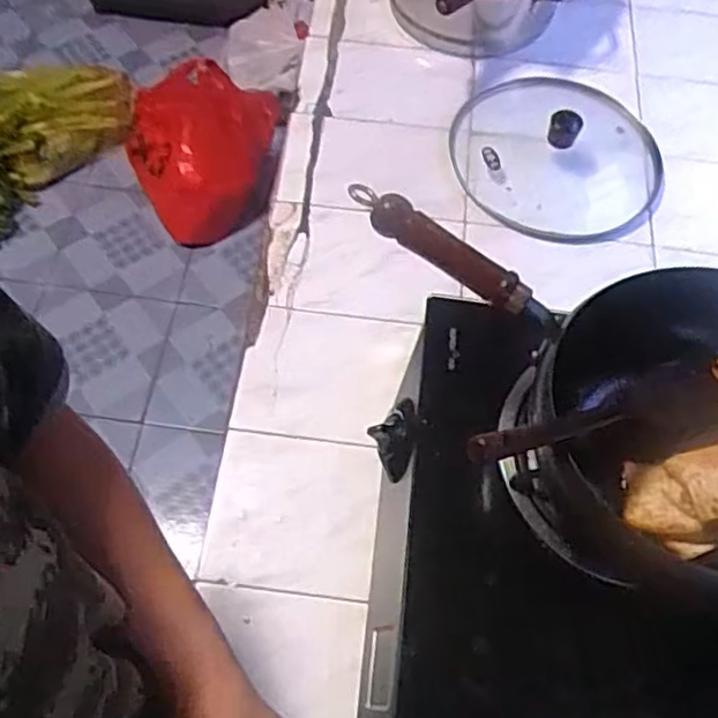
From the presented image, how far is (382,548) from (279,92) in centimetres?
128.9

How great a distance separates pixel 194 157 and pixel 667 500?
1.229 m

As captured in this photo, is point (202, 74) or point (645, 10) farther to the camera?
point (202, 74)

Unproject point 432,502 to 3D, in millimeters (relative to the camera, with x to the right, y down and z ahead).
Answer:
(63, 124, 647)

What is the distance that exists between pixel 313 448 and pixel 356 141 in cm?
40.5

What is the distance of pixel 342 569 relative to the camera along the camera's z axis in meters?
0.683

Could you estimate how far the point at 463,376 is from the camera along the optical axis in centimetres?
70.2

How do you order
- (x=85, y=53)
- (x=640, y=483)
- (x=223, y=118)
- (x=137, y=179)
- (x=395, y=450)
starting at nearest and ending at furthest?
(x=640, y=483)
(x=395, y=450)
(x=223, y=118)
(x=137, y=179)
(x=85, y=53)

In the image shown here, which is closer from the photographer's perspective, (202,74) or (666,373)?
(666,373)

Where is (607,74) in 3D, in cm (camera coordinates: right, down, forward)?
(32.5, -37.2, 97.7)

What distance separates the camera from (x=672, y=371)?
661 mm

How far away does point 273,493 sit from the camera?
717 millimetres

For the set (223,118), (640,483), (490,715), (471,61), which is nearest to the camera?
(490,715)

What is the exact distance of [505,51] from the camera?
1.011 meters

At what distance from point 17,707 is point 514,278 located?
440mm

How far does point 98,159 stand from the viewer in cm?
171.9

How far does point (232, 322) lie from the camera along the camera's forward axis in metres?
1.583

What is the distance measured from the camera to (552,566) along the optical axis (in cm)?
60.1

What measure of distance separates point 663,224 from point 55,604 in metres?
0.776

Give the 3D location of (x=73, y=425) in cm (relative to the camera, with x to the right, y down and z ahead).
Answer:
(-18.2, 4.2, 47.7)

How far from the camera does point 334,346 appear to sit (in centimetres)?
79.7

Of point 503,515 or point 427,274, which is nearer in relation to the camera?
point 503,515

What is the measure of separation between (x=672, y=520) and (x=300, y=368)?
0.380 metres
